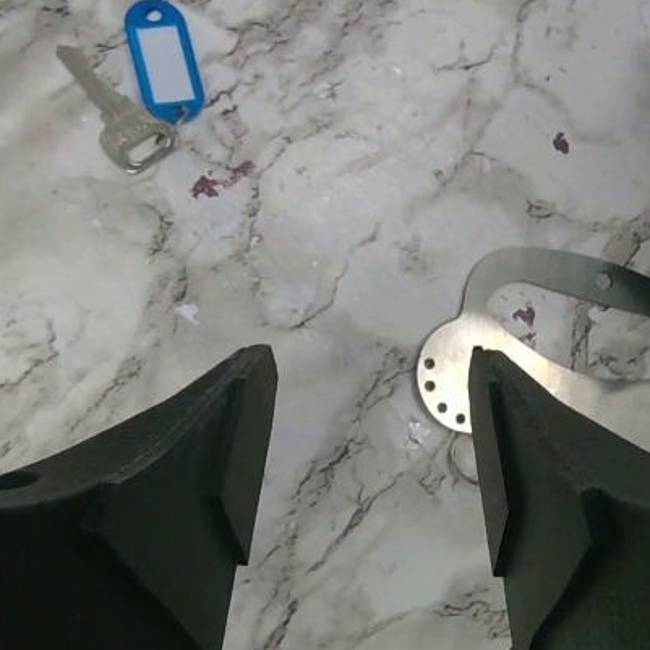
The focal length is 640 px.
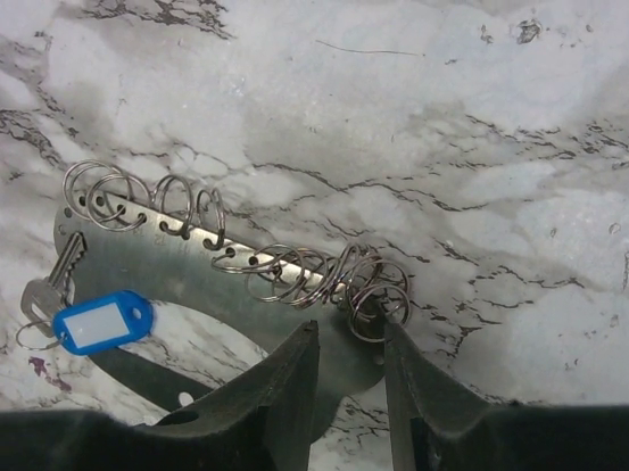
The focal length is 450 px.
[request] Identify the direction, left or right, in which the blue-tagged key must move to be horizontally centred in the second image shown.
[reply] right
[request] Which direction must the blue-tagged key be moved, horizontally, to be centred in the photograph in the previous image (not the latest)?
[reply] right
